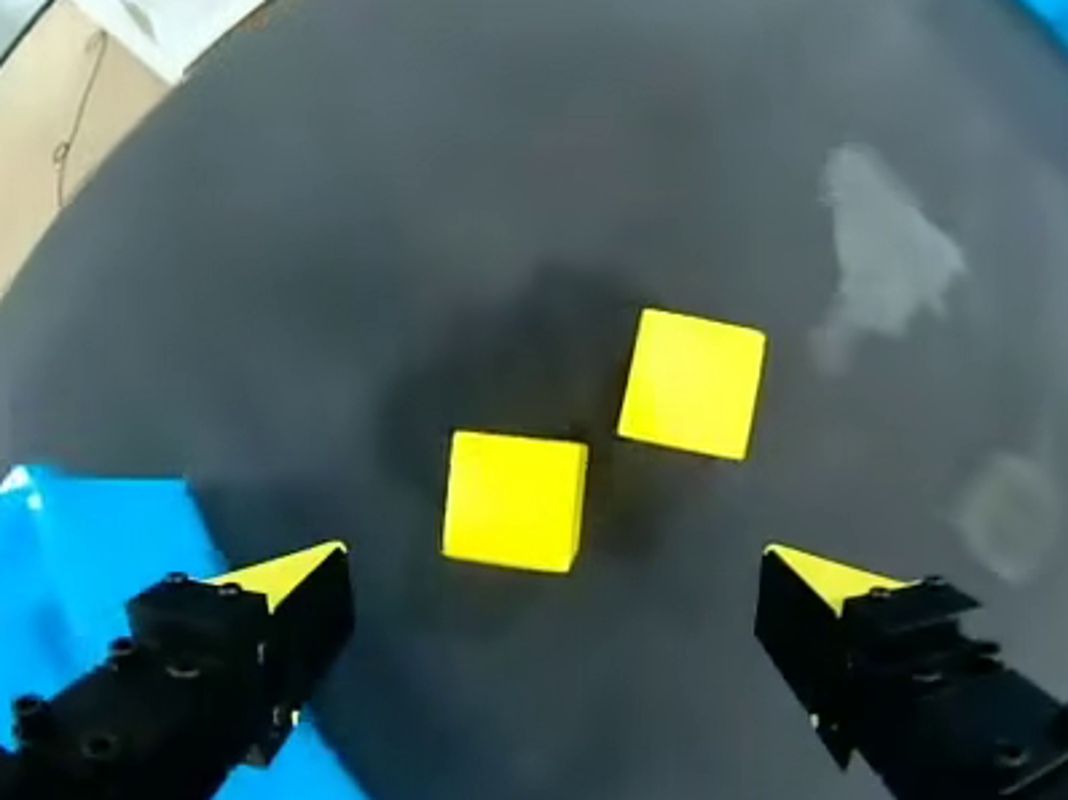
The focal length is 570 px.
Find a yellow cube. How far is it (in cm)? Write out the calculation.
Location: (696, 369)
Edge pixels: (681, 447), (706, 320)
Span in pixels = sqrt((706 - 681)^2 + (447 - 320)^2) = 129 px
Actual span: about 3.0 cm
Depth = focal length * actual span / span in pixels = 570 * 3.0 / 129 = 13.3 cm
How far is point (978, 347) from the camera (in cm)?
14.7
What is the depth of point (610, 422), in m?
0.157
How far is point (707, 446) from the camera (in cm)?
12.4
